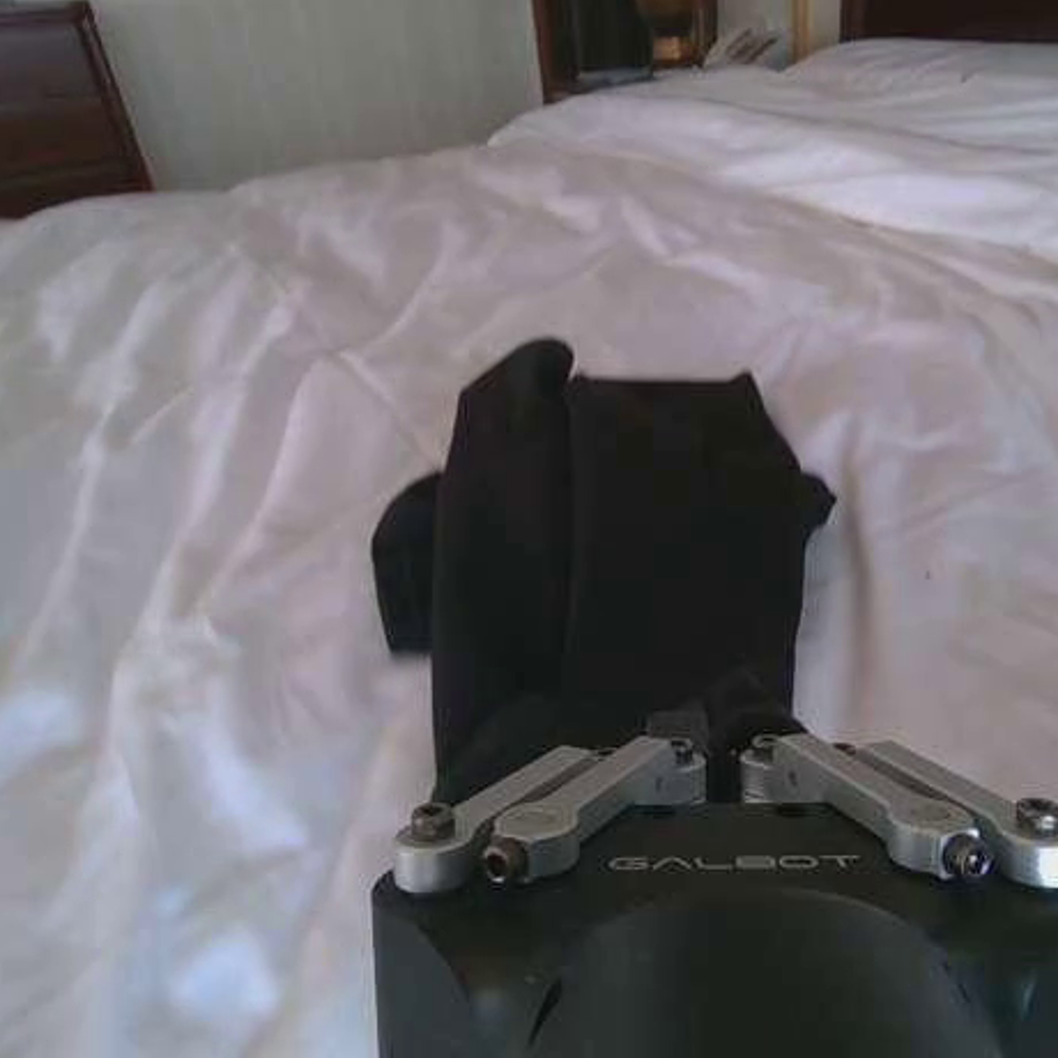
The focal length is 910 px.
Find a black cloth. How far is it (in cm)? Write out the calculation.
Position in the image: (599, 562)
Edges: (379, 602), (822, 483)
Size in the image = sqrt((822 - 379)**2 + (602 - 483)**2) = 459 px
True size ~ 24.9 cm
Depth = focal length * true size / size in the image = 910 * 24.9 / 459 = 49.4 cm
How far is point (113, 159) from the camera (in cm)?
258.9
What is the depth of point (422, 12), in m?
3.335
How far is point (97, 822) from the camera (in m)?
0.364
